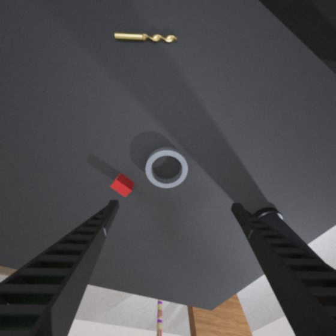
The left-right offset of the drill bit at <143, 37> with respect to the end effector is 4.6 cm to the left.
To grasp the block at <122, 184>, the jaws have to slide left.
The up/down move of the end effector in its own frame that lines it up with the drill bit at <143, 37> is 17.6 cm up.
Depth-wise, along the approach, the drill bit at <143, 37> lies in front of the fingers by 22.0 cm.
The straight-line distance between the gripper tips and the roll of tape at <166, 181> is 24.1 cm.
